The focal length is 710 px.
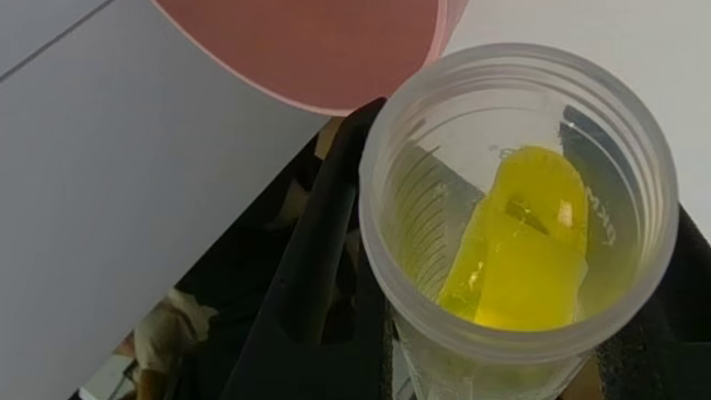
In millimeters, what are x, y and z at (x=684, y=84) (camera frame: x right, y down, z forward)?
(119, -41, 243)

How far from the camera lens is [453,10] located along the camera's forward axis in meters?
0.176

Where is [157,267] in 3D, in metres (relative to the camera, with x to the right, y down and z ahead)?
(-0.170, 0.058, 0.638)

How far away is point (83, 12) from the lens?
0.387 metres

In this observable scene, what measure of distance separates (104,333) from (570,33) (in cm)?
49.6

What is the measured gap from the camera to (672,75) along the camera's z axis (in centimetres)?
24.4

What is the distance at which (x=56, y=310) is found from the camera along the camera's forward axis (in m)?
0.538

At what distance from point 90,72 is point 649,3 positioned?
316 millimetres

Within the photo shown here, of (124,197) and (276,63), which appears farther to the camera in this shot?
(124,197)

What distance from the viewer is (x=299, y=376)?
3.03 inches

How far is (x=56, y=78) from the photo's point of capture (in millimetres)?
399

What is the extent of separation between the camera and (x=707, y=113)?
0.806 feet

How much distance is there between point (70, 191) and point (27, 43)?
5.11 inches

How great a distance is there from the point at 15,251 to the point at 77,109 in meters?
0.100

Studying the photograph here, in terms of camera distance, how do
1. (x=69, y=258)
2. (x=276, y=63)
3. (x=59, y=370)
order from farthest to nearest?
(x=59, y=370), (x=69, y=258), (x=276, y=63)

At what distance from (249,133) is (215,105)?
79 millimetres

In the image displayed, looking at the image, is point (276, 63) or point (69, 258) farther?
point (69, 258)

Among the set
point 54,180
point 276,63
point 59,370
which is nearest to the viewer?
point 276,63

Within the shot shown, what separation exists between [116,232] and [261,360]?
502mm

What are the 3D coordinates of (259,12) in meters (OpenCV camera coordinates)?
(-0.036, -0.071, 0.268)

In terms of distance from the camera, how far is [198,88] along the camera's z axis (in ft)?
1.742

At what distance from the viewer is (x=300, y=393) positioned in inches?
2.96

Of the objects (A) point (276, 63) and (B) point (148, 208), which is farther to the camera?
(B) point (148, 208)
